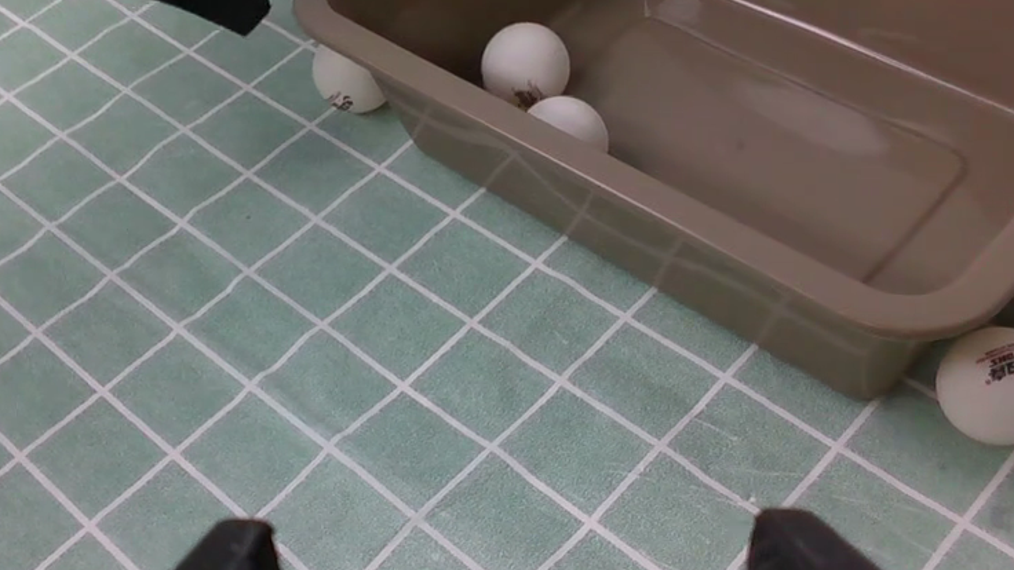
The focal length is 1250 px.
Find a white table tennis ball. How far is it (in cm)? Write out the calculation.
Location: (1000, 376)
Endpoints: (990, 444), (1009, 330)
Apparent size = sqrt((1009 - 990)^2 + (444 - 330)^2) = 116 px
Real size: about 3.9 cm
Depth = focal length * real size / apparent size = 1250 * 3.9 / 116 = 42.0 cm
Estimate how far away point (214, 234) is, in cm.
55.9
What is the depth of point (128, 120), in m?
0.618
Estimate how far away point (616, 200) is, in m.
0.421
